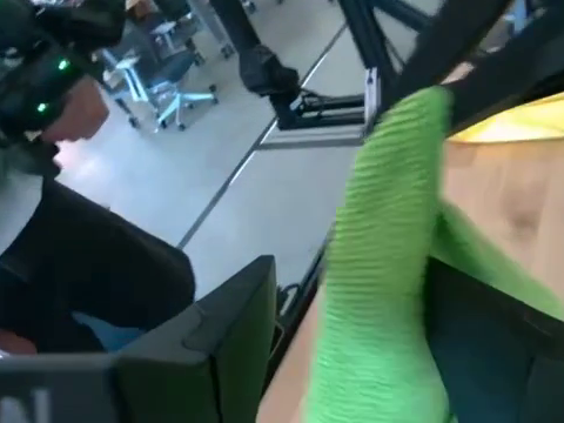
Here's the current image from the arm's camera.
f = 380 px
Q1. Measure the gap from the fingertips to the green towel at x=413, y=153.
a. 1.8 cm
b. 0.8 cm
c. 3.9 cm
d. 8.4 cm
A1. c

